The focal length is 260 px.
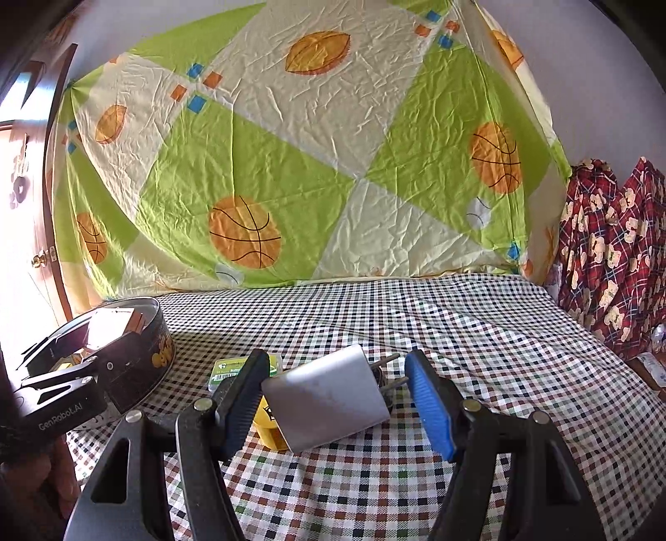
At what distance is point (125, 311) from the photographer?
0.477ft

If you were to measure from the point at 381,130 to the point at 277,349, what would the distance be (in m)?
0.422

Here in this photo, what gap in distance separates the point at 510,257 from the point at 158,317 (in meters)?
0.653

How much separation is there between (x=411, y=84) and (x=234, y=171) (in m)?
0.396

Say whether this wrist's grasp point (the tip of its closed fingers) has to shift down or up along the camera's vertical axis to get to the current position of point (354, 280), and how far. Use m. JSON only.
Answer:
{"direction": "up", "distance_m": 0.050}

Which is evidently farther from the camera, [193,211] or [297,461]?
[193,211]

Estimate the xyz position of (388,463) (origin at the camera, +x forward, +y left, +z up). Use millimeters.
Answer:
(155, -39, -132)

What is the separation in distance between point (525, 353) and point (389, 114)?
461 millimetres

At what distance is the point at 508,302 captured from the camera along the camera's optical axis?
0.373 metres

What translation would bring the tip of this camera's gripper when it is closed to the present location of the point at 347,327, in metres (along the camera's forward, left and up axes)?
(0.235, -0.016, -0.022)

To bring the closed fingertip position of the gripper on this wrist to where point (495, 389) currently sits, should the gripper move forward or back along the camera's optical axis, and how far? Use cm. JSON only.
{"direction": "forward", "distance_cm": 7.3}

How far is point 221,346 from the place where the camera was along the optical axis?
0.335 metres

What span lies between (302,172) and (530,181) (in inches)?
20.07

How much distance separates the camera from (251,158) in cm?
43.1

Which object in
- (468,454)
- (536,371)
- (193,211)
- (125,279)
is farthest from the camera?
(125,279)

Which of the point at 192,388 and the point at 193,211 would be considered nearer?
the point at 192,388

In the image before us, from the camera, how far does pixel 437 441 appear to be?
0.069m

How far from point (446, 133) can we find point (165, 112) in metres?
0.610

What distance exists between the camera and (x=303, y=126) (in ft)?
1.352

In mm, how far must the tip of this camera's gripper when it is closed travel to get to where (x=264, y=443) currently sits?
119

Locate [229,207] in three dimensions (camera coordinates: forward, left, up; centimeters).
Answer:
(46.4, 21.3, 16.0)

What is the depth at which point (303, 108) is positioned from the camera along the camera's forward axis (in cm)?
39.9

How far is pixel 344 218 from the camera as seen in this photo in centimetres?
47.6

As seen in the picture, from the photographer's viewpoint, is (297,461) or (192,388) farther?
(192,388)

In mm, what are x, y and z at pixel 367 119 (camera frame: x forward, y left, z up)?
(407, -59, 316)

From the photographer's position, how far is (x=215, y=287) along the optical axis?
0.556 metres

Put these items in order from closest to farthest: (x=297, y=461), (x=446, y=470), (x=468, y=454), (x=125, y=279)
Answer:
1. (x=468, y=454)
2. (x=446, y=470)
3. (x=297, y=461)
4. (x=125, y=279)
